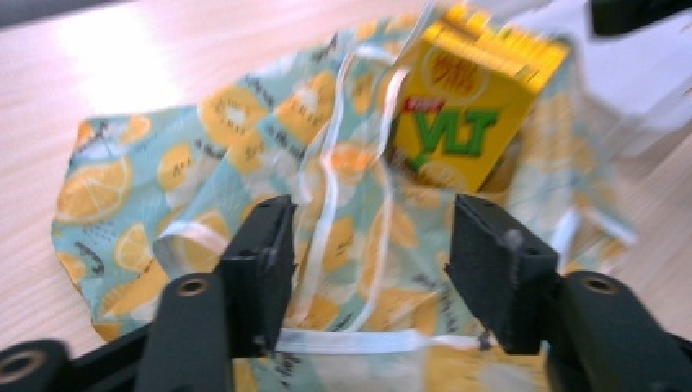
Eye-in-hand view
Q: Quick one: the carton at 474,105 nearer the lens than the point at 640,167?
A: Yes
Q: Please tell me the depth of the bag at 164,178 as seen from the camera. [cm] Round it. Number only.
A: 21
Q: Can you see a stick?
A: No
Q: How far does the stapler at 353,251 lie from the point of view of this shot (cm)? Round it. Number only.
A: Not visible
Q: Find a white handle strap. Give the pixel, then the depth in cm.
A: 327,203, 18 centimetres
